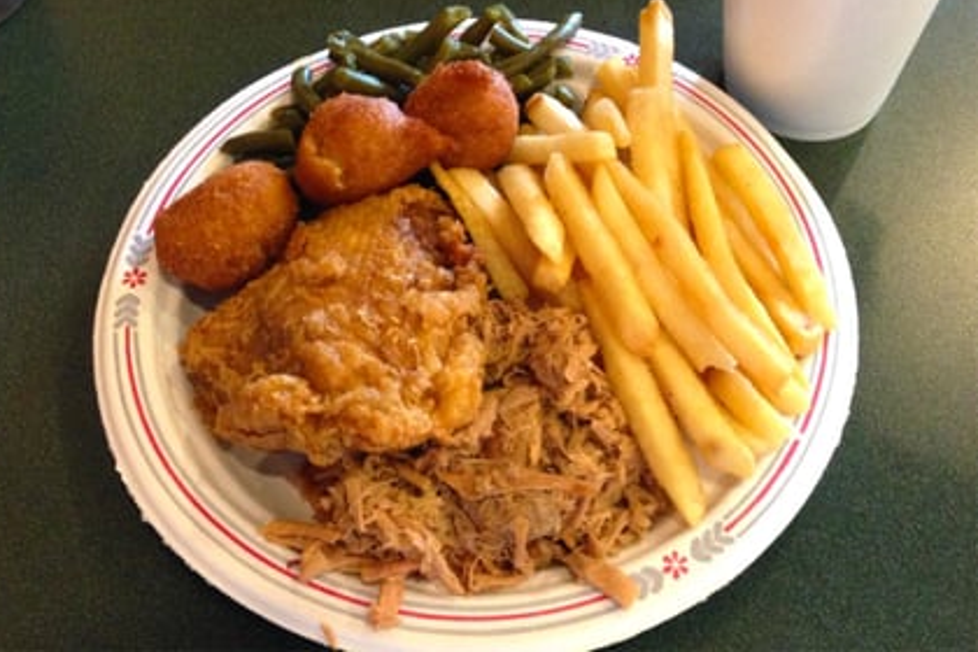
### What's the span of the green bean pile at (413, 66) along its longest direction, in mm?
145mm

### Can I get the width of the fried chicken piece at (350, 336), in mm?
102mm

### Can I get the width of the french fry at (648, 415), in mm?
13mm

